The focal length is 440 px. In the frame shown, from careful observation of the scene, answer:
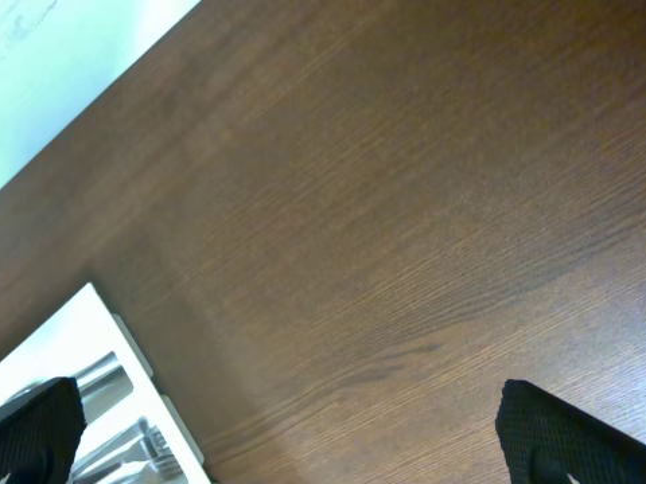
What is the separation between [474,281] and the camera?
38.1 centimetres

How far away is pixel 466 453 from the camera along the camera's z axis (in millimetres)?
378

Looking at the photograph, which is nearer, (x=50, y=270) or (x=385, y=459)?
(x=385, y=459)

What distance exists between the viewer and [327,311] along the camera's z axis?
1.344ft

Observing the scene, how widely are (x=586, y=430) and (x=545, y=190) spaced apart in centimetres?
33.7

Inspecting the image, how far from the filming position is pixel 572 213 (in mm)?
366

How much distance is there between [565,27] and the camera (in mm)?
372

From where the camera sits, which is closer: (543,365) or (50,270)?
(543,365)

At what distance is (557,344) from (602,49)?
23.9 centimetres

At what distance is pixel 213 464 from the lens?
432 millimetres

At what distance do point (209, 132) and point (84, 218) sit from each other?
0.182 meters

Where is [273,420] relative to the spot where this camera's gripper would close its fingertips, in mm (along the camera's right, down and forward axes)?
(-40, 138, 324)

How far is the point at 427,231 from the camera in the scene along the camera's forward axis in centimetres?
39.2

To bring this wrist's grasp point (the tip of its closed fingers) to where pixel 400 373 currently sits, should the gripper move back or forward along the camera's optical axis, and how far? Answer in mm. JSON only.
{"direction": "forward", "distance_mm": 298}

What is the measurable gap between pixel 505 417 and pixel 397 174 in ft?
1.049

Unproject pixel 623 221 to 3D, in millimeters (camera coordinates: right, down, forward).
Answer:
(233, -16, 358)

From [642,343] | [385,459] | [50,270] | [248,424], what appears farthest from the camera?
[50,270]

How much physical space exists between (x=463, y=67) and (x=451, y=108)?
0.119 feet

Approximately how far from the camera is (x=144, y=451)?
444 mm

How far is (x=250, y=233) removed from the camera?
1.411 feet

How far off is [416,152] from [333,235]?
105 mm

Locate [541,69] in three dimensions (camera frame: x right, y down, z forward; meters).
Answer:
(0.180, -0.143, 0.375)

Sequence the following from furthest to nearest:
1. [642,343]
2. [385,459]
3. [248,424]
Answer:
[248,424]
[385,459]
[642,343]

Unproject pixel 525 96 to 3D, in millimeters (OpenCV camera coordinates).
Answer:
(168, -122, 377)

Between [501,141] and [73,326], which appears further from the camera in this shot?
[73,326]

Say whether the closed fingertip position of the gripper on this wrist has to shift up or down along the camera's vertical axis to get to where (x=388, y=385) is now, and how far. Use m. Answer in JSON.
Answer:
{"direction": "down", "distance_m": 0.093}

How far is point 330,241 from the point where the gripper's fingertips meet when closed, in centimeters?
31.9
